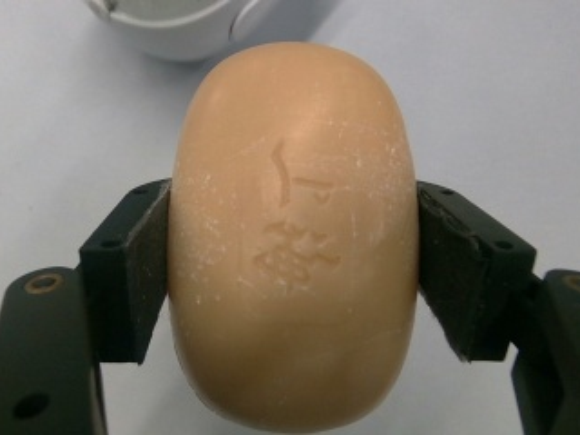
(1) What's the as-the-crow-flies distance from the spot at (x=165, y=234) to the tan oval soap bar @ (x=292, y=236) (millimeters)?
Solution: ~33 millimeters.
(2) For this image, determine the depth of the tan oval soap bar @ (x=292, y=236). I need it in millimeters.
Solution: ~79 millimeters.
(3) Looking at this photo, what's the depth of the spot at (x=430, y=154) (millimeters)?
Solution: ~189 millimeters.
(4) the depth at the spot at (x=365, y=115) (millimeters)?
Solution: ~91 millimeters.
